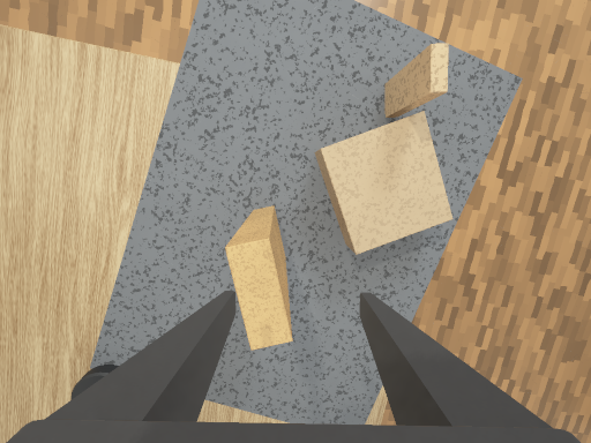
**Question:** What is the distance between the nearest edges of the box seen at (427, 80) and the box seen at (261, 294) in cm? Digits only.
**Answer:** 19.3

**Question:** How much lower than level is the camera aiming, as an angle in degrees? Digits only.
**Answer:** 80

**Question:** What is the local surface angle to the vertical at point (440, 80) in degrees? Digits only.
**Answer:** 90

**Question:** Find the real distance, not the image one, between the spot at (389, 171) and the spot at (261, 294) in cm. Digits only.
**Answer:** 22.9

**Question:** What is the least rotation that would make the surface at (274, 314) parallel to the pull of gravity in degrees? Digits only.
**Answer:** 90

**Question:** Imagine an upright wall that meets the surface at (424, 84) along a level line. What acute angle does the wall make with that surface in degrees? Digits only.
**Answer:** 0

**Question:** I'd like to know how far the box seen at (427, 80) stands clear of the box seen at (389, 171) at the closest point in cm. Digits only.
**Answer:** 0.6

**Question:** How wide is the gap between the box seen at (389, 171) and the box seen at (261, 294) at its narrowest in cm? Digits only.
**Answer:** 7.7

